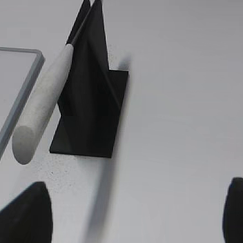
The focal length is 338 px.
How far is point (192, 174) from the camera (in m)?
0.397
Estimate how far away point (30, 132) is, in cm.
25.5
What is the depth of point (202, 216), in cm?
36.5
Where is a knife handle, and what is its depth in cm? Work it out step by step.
Location: (45, 98)
Edge pixels: (29, 96), (55, 108)
Size in the image = √((55 - 29)² + (108 - 96)²) = 29 px
Actual size ≈ 2.3 cm
Depth = focal length × actual size / size in the image = 338 × 2.3 / 29 = 26.8 cm
